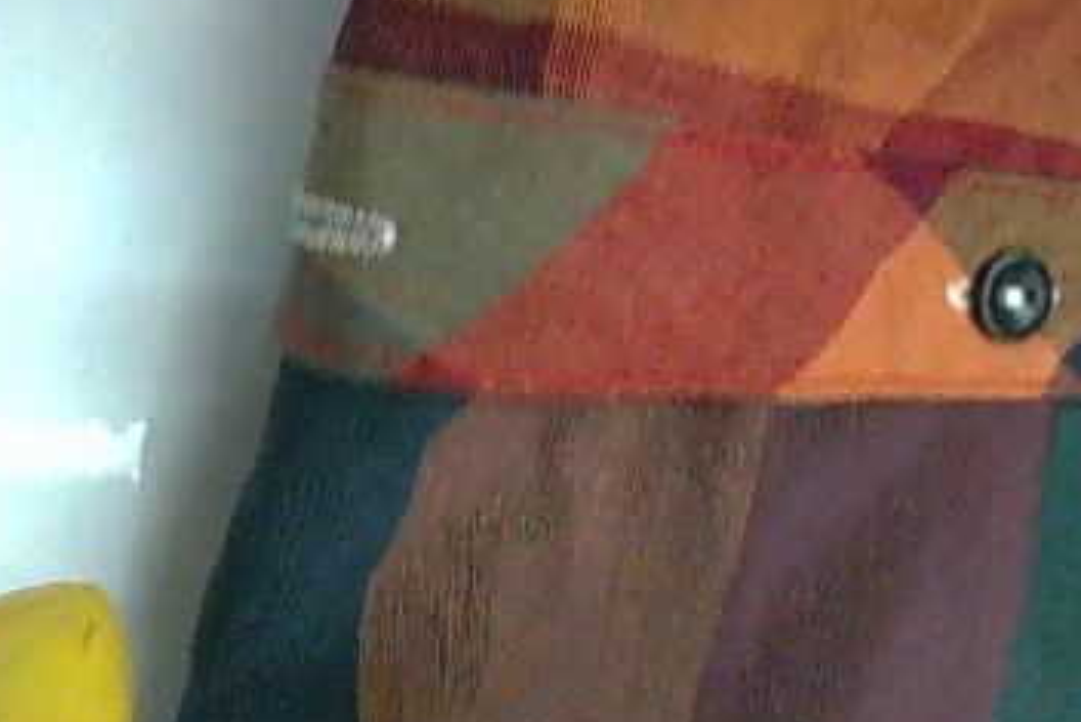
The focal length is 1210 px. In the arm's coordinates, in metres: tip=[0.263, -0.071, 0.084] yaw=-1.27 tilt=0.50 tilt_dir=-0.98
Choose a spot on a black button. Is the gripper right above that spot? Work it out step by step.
Black button: at (1011, 287)
Spot straight below the gripper: (449, 431)
Offset right in the picture ≈ 0.076 m
Offset up in the picture ≈ 0.002 m
Picture right, in the arm's axes = (cos(yaw), sin(yaw)) = (cos(-1.27), sin(-1.27)) = (0.296, -0.955)
Picture up, in the arm's axes = (-sin(yaw), cos(yaw)) = (0.955, 0.296)
Move = offset right × picture right + offset up × picture up = 0.076 × (0.296, -0.955) + 0.002 × (0.955, 0.296) = (0.024, -0.072) m
New position = tip + move = (0.263, -0.071) + (0.024, -0.072) = (0.287, -0.143) m
Length of the move = √(0.024² + (-0.072)²) = 0.076 m
Lined up (within 0.02 m)? 0.076 ≥ 0.02, so no
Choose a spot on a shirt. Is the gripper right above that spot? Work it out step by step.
Shirt: at (944, 142)
Spot straight below the gripper: (449, 431)
Offset right in the picture ≈ 0.065 m
Offset up in the picture ≈ 0.022 m
Picture right, in the arm's axes = (cos(yaw), sin(yaw)) = (cos(-1.27), sin(-1.27)) = (0.296, -0.955)
Picture up, in the arm's axes = (-sin(yaw), cos(yaw)) = (0.955, 0.296)
Move = offset right × picture right + offset up × picture up = 0.065 × (0.296, -0.955) + 0.022 × (0.955, 0.296) = (0.040, -0.056) m
New position = tip + move = (0.263, -0.071) + (0.040, -0.056) = (0.303, -0.127) m
Length of the move = √(0.040² + (-0.056)²) = 0.069 m
Lined up (within 0.02 m)? 0.069 ≥ 0.02, so no
